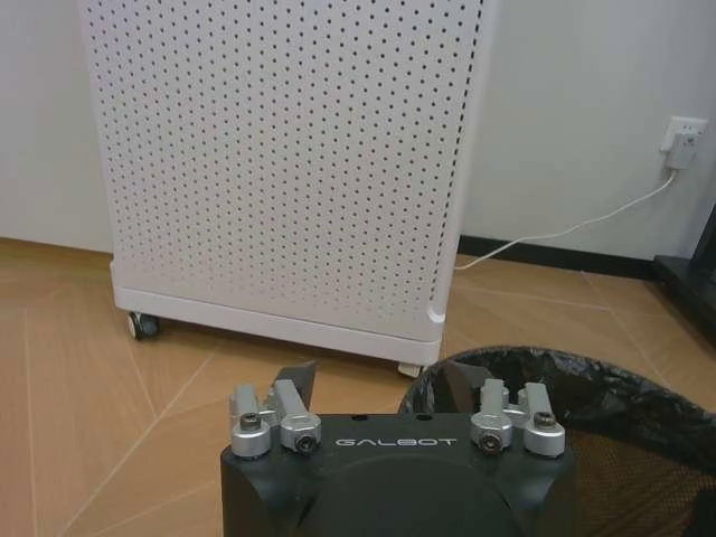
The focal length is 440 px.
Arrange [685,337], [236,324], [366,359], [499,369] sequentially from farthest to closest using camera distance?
[685,337] → [366,359] → [236,324] → [499,369]

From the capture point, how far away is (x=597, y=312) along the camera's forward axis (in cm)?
103.4

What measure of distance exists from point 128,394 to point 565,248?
3.722ft

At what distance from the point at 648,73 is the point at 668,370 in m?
0.711

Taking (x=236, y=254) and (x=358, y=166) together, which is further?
(x=236, y=254)

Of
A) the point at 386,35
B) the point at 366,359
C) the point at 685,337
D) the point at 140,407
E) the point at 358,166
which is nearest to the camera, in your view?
the point at 386,35

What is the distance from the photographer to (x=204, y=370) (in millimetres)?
723

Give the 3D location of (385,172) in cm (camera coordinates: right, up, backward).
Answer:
(3.4, 13.5, -57.6)

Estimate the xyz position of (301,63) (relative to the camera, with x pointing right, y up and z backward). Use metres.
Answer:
(-0.072, 0.264, -0.543)

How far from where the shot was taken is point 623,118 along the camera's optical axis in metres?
1.097

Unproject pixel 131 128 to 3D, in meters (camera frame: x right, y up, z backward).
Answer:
(-0.323, 0.209, -0.619)

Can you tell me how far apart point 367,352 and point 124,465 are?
0.357m

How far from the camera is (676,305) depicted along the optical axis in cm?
109.5

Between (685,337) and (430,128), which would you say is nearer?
(430,128)

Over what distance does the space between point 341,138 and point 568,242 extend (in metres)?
0.916

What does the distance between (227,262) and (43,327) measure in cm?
40.1

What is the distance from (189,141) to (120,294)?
30.7cm

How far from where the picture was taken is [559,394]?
0.367 m

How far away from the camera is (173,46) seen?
56.4 cm

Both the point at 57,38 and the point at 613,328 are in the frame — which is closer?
the point at 57,38

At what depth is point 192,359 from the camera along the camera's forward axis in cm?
74.7

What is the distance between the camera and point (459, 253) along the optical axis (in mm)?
1287

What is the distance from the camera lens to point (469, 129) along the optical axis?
1.785 feet
